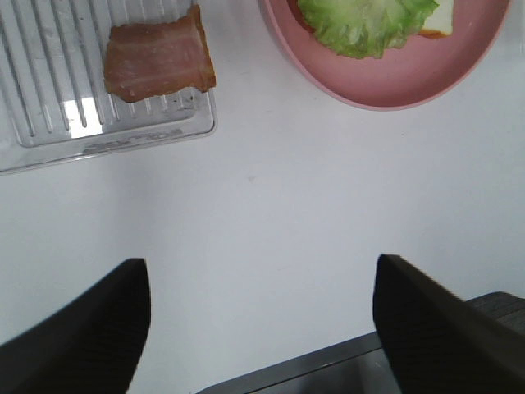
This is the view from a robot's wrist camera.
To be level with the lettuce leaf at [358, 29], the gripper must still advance 21 cm.
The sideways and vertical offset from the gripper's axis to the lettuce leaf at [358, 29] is 7 cm right and 7 cm up.
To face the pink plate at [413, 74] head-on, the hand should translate 13 cm right and 3 cm up.
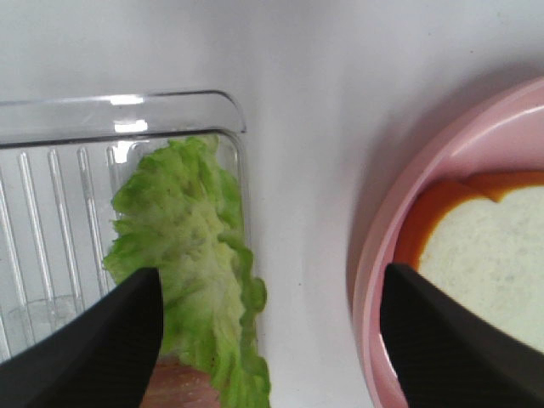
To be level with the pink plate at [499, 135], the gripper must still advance 9 cm.
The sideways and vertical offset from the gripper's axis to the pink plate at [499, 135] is 11 cm right and 2 cm up.
